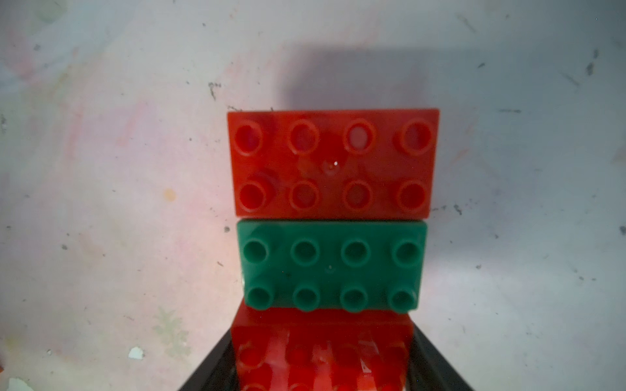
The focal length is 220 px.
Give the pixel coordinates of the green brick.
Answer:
(332, 267)

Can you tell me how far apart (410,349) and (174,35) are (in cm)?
15.1

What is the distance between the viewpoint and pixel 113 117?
0.346 feet

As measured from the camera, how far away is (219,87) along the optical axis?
10.0 centimetres

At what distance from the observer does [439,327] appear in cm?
12.7

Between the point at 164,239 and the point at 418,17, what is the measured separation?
156mm

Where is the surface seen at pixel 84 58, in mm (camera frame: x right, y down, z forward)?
(-105, -61, 100)

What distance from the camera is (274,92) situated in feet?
0.326

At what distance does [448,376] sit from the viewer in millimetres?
64

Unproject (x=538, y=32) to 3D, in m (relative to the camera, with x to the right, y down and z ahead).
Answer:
(0.090, -0.065, 0.089)

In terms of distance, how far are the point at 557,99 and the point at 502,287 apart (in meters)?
0.088

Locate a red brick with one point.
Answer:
[322,352]

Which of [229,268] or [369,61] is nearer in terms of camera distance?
[369,61]

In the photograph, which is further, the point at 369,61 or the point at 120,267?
the point at 120,267

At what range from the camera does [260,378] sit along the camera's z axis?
74 millimetres

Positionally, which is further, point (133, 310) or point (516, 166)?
point (133, 310)

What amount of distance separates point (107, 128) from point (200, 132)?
0.152 ft

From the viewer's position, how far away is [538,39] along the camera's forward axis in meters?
0.090

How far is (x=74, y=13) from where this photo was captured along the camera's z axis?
0.313 feet
